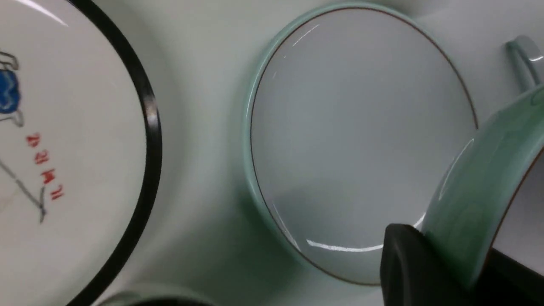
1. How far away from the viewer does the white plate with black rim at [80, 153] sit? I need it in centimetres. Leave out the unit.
19.5
